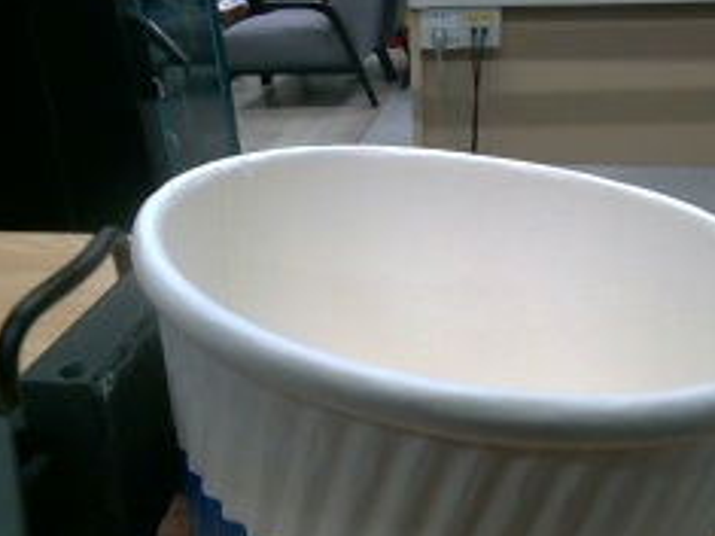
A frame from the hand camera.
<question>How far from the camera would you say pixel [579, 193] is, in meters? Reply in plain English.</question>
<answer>About 0.11 m.</answer>
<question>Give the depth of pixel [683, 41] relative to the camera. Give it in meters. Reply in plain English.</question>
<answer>Roughly 1.31 m.</answer>
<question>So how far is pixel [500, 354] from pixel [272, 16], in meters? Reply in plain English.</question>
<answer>Approximately 3.41 m.</answer>
